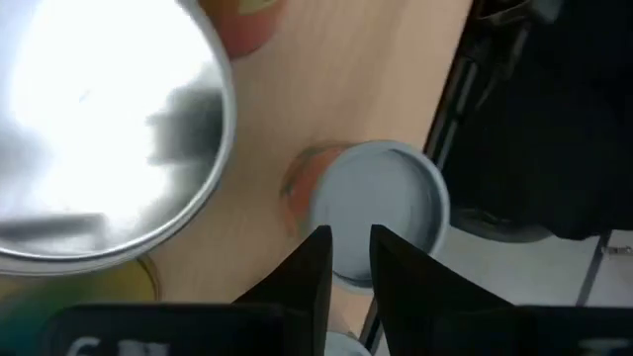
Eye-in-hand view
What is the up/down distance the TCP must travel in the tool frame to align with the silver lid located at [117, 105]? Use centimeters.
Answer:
up: 4.8
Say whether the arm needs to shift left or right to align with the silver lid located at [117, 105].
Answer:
left
